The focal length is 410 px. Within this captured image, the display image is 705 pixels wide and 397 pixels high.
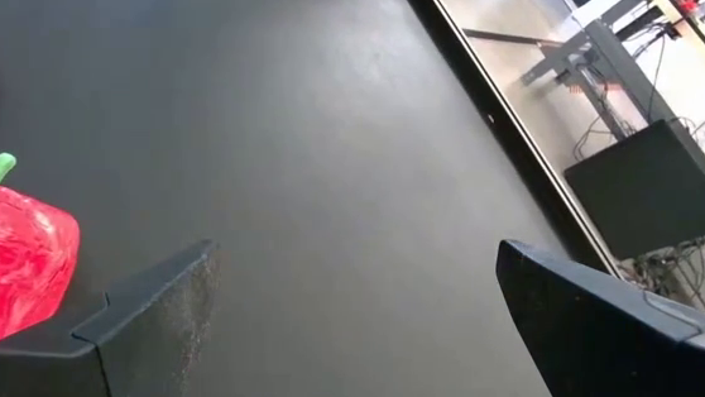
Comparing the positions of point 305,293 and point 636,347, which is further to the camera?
point 305,293

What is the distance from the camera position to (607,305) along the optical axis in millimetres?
74

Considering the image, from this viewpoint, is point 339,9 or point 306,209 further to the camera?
point 339,9

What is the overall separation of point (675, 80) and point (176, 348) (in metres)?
3.186

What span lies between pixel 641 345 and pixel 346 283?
0.204 m

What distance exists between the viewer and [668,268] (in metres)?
2.636

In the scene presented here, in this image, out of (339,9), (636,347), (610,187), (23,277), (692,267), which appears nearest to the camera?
(636,347)

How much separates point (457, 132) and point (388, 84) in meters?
0.088

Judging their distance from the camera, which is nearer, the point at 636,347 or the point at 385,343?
the point at 636,347

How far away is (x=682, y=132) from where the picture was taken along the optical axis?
213.3 cm

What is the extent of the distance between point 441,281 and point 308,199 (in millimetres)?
119

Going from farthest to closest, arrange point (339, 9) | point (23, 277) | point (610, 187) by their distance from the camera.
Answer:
point (610, 187) > point (339, 9) > point (23, 277)

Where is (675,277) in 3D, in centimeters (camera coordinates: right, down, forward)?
(198.5, 48.6, 263.0)

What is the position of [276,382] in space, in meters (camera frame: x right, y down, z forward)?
(-0.040, 0.095, 0.211)

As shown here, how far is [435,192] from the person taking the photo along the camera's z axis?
358 mm

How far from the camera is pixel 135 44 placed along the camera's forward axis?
0.252m

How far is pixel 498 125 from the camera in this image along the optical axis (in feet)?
1.497

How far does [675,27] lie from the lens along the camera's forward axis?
2346 mm

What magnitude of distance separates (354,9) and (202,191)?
0.280 metres

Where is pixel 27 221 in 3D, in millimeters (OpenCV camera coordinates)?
(-104, 8, 126)

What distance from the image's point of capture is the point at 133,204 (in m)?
0.209

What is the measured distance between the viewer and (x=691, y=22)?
2285mm

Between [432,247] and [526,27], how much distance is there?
3.407 metres
